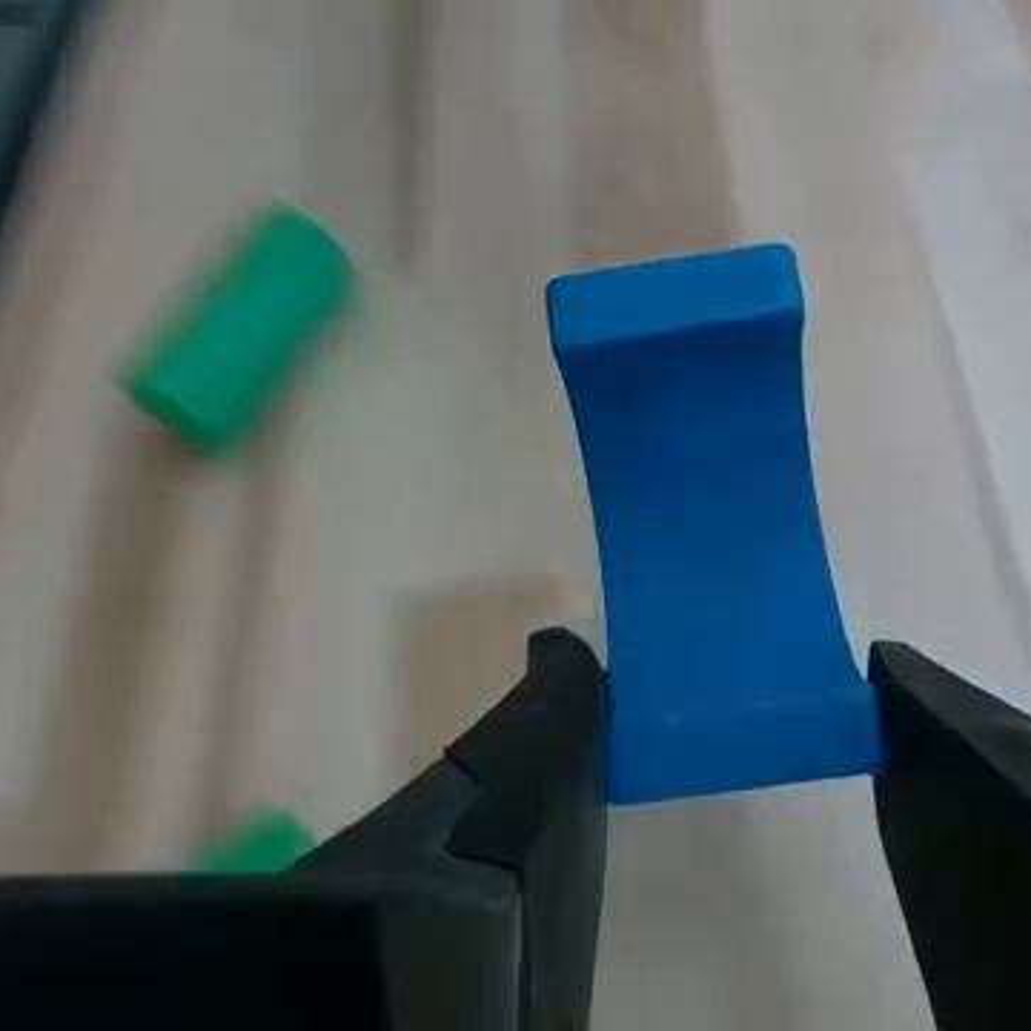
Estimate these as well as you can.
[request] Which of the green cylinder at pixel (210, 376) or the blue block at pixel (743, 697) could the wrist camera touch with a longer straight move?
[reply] the green cylinder
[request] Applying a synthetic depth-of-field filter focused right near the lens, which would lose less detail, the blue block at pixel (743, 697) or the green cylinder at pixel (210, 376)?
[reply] the blue block
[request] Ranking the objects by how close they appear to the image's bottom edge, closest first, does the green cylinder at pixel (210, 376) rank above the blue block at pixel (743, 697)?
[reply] no
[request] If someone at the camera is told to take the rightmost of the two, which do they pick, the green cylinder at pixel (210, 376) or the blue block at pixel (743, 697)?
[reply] the blue block
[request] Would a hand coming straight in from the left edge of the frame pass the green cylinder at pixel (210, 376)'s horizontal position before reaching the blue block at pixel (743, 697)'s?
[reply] yes
